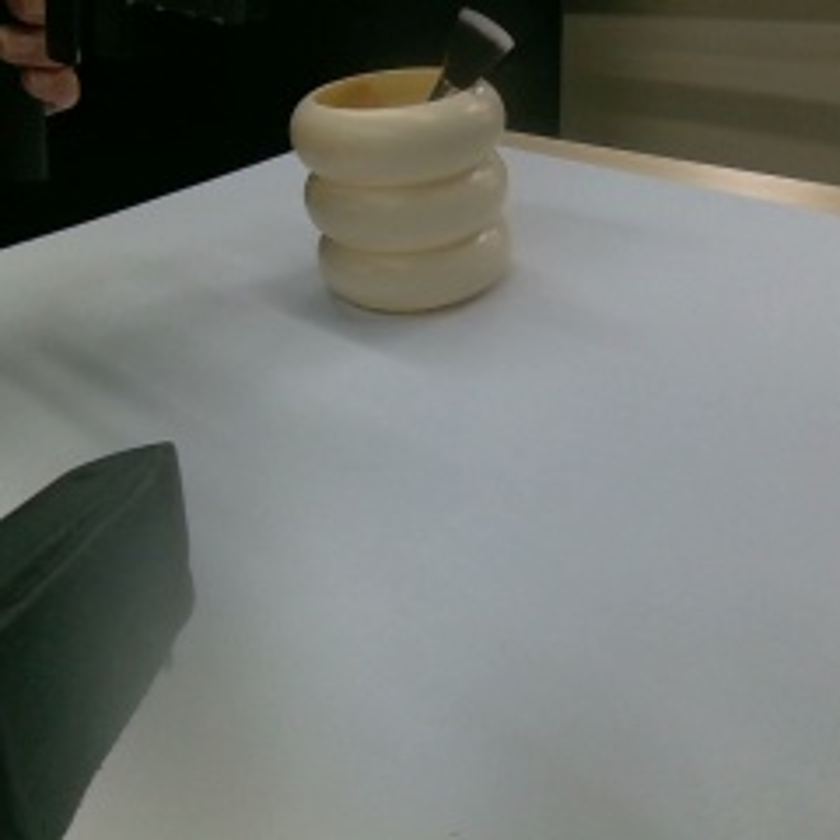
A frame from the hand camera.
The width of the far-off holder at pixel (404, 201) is 9.6 cm.
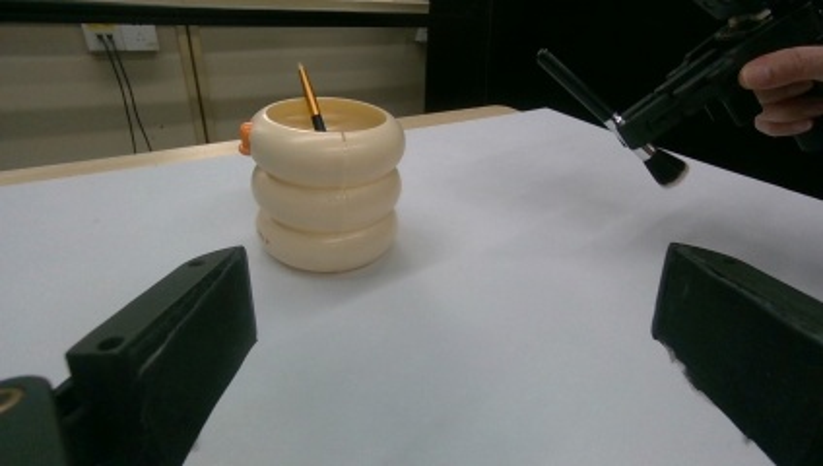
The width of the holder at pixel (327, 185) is 9.8 cm.
